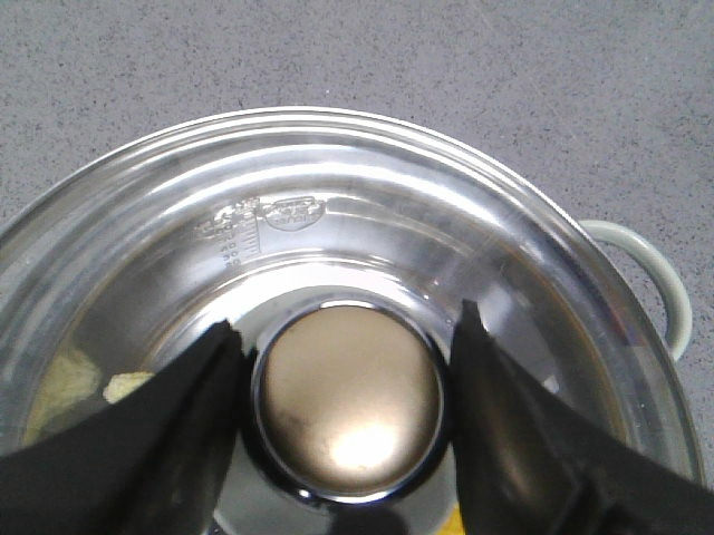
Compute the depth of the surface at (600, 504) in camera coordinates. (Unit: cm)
6.5 centimeters
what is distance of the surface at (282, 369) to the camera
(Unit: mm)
107 millimeters
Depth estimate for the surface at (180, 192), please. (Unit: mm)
208 millimeters
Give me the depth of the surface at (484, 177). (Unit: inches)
8.8 inches
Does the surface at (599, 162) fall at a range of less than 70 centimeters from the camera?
yes
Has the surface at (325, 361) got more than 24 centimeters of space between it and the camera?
no
